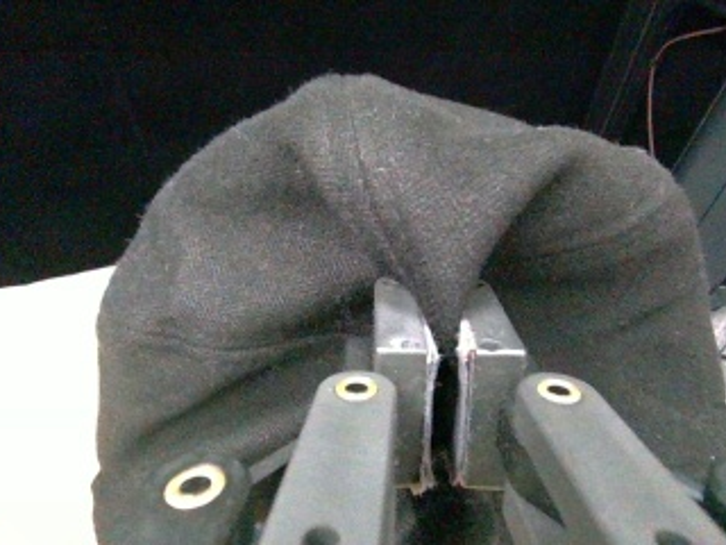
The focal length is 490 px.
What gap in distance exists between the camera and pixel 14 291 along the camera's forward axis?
3.436 feet

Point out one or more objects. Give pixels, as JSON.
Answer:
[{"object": "cloth", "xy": [386, 214]}]

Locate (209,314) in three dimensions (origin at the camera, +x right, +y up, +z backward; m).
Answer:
(-0.029, -0.008, -0.096)

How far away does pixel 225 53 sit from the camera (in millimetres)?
897

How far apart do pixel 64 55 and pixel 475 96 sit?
34.02 inches

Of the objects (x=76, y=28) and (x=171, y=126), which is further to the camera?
(x=171, y=126)

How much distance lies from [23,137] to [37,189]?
108 mm

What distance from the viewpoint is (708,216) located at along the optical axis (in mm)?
1266

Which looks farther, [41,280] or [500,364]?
[41,280]

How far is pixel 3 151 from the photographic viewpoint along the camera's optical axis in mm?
881

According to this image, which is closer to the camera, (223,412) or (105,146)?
(223,412)

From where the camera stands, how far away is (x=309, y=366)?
0.11m

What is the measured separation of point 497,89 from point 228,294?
1267 mm

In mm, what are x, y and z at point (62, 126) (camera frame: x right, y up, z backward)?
(-532, 259, -884)

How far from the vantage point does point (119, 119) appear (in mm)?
910

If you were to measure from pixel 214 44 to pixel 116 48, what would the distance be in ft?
0.52

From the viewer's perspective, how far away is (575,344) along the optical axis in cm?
11.4

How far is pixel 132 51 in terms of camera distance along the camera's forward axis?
841 mm
